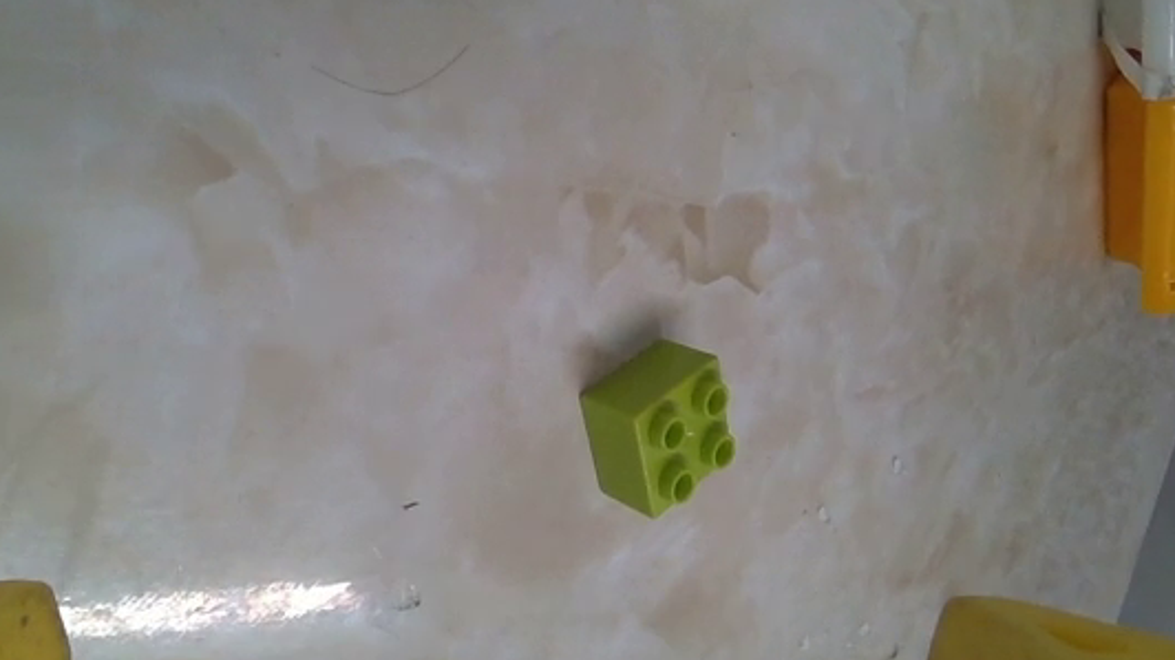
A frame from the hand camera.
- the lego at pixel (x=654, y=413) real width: 3.9 cm
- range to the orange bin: 36.2 cm
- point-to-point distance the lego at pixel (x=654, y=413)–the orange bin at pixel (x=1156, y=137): 30.2 cm
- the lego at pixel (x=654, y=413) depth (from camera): 20.8 cm
